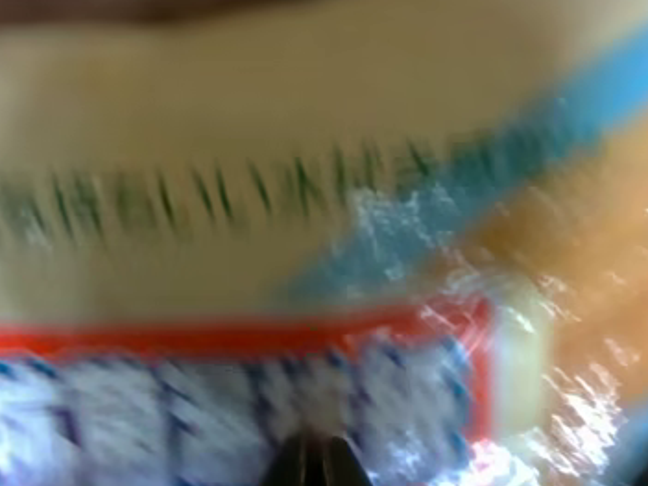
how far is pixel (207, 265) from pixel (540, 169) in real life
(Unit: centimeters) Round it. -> Just about 6 cm.
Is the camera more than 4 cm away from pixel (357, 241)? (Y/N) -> Y
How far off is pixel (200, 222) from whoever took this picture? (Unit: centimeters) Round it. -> I'd estimate 10 cm.
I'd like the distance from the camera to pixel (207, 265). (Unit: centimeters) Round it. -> Maybe 10 cm.
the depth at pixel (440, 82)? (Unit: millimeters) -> Pixel (440, 82) sits about 96 mm away.
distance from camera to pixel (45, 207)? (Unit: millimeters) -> Pixel (45, 207) sits about 92 mm away.
